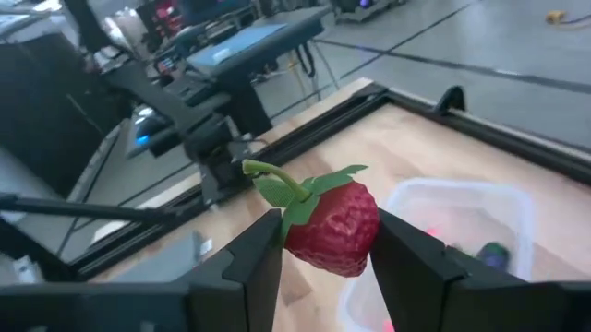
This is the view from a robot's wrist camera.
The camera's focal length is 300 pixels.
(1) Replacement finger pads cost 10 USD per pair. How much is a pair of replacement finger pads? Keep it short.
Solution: 10 USD
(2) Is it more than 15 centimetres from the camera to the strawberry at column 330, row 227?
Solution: No
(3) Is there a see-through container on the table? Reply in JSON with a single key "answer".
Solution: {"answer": "yes"}
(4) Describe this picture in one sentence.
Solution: A gripper holds a red strawberry with a green stem above a wooden work surface, with a clear plastic container behind it and black frame rails around the edge.
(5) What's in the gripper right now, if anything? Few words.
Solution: A red strawberry
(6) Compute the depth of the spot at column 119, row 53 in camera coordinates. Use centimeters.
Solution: 61.6 centimetres
